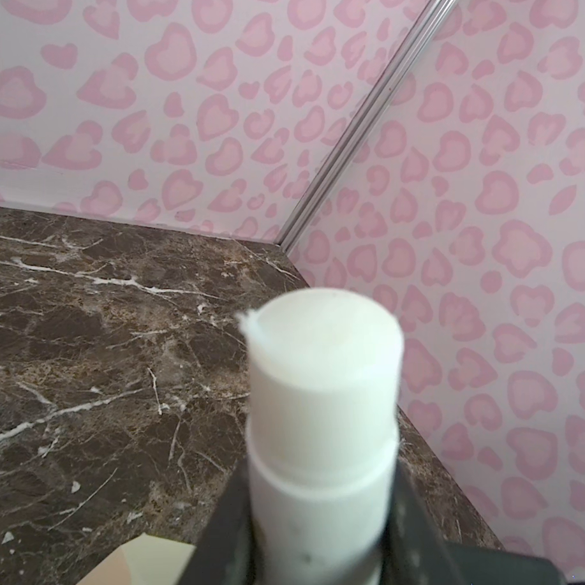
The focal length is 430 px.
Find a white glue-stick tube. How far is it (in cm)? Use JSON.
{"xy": [326, 341], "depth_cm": 6.2}
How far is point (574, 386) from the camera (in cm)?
63.5
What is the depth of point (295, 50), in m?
0.696
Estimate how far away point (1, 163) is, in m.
0.532
